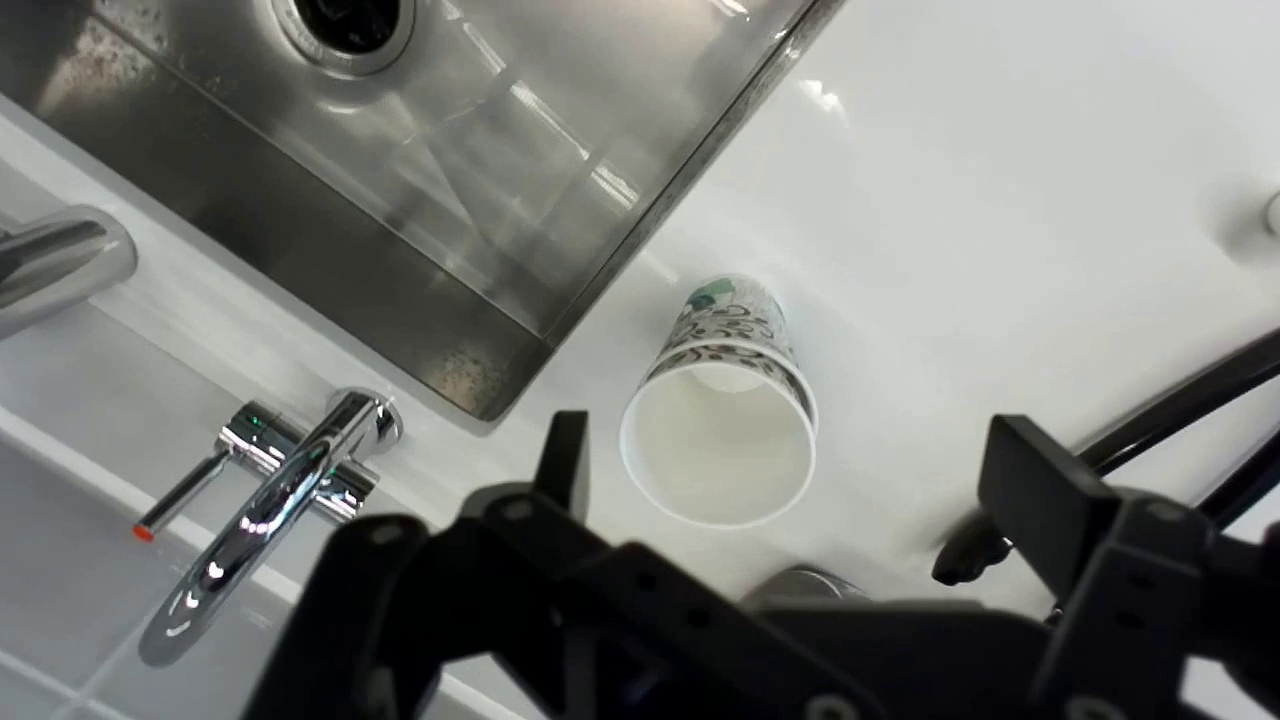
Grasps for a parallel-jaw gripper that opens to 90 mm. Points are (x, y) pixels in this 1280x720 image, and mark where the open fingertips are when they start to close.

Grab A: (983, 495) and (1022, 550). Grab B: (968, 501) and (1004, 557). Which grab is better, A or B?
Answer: B

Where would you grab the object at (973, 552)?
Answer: [[918, 566], [1001, 523]]

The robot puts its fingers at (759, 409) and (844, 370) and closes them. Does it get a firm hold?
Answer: Yes

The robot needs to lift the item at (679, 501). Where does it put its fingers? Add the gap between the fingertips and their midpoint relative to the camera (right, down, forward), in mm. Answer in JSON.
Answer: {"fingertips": [[725, 383], [811, 332]], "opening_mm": 47, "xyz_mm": [55, -2, 335]}

